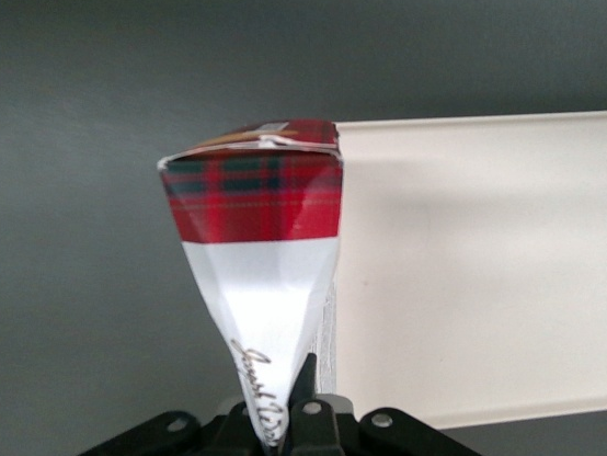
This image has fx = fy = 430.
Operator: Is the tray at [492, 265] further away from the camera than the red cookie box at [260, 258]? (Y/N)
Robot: Y.
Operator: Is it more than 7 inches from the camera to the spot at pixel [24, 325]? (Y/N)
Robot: Y.
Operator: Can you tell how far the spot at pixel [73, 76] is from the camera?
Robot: Roughly 0.314 meters.
